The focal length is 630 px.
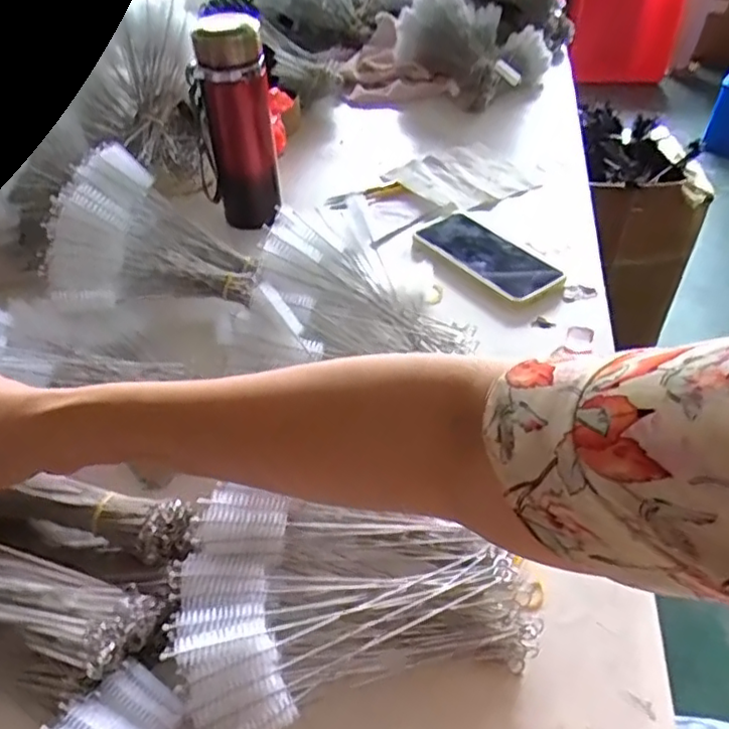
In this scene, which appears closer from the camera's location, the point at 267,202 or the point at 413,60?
the point at 267,202

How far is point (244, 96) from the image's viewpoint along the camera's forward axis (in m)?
0.645

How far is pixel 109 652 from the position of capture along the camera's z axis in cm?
34.2

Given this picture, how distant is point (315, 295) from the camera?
57.1cm

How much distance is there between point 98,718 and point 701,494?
0.309 metres

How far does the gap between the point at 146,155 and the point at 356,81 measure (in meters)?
0.441

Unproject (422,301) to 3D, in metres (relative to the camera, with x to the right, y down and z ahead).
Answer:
(0.058, -0.063, 0.636)

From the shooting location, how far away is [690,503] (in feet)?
0.703

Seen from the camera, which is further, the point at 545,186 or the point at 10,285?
the point at 545,186

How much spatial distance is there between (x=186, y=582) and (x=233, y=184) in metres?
0.475

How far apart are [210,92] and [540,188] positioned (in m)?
0.402

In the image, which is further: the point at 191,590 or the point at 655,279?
the point at 655,279

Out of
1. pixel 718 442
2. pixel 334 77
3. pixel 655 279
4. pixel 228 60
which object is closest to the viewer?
pixel 718 442

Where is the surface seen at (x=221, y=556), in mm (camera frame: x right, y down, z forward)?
(-89, 118, 386)

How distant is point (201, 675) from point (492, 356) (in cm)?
39.6

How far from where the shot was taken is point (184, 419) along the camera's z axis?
309 mm

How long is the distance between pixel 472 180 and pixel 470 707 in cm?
63.3

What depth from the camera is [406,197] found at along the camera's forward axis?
2.465 feet

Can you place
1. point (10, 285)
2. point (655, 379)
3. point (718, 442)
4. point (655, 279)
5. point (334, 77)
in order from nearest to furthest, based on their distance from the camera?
point (718, 442), point (655, 379), point (10, 285), point (334, 77), point (655, 279)

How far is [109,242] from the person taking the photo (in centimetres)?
55.5

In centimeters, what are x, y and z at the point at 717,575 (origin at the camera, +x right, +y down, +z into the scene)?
(12.4, 7.4, 22.3)

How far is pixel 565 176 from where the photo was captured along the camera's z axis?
0.787 metres

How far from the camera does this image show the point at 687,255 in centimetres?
134.2
